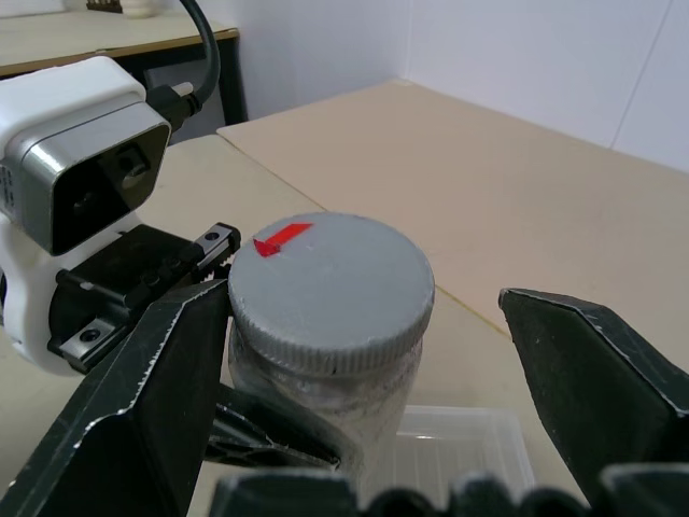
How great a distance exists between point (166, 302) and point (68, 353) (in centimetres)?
7.3

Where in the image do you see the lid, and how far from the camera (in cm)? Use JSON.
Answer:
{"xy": [333, 288], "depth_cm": 9.6}

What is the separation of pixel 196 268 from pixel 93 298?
0.04 meters

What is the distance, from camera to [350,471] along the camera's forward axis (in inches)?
4.51

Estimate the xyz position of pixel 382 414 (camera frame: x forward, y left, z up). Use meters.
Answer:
(0.106, -0.011, -0.039)

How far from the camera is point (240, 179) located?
534 mm

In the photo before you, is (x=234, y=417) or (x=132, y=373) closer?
(x=132, y=373)

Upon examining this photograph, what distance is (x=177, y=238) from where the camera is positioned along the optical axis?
16.1 centimetres

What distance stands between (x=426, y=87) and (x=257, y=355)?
0.78 m

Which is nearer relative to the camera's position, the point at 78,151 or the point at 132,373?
the point at 132,373

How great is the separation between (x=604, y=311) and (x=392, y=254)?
46 millimetres

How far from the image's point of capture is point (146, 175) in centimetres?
13.8

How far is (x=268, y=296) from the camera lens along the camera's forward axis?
0.09 m

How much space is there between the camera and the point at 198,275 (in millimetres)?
161

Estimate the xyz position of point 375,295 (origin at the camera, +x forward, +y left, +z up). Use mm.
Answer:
(97, -8, -8)

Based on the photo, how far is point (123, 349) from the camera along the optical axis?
66 mm

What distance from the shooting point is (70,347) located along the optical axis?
0.416 feet

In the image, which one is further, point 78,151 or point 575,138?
point 575,138
